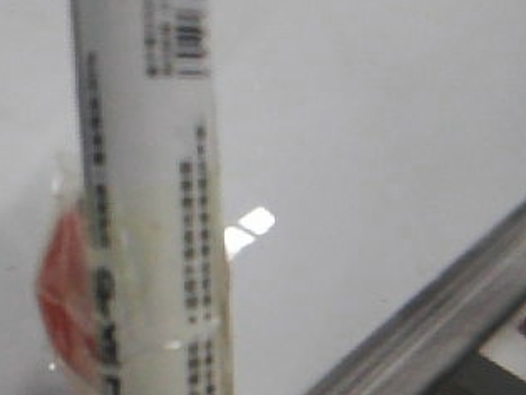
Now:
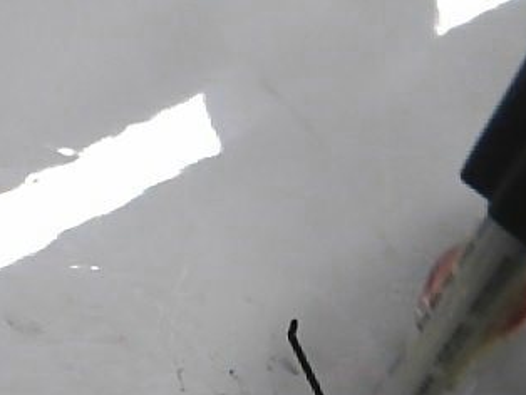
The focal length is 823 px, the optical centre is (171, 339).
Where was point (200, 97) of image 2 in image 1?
out of view
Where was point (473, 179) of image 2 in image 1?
moved
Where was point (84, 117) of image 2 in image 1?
out of view
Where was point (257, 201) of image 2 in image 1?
out of view
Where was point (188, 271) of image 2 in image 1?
out of view
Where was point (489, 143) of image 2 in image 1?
moved
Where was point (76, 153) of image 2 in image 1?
out of view
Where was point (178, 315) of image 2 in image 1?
out of view
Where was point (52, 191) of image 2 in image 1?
out of view
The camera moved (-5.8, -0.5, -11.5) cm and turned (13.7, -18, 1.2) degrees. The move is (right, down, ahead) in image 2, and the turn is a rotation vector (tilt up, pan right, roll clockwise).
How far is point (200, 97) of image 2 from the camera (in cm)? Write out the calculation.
Same point in image 1: out of view, so can't triangulate
Estimated depth ~ 29.0 cm
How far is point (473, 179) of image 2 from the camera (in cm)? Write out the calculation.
Same point in image 1: it moved, so can't triangulate
Estimated depth ~ 21.4 cm
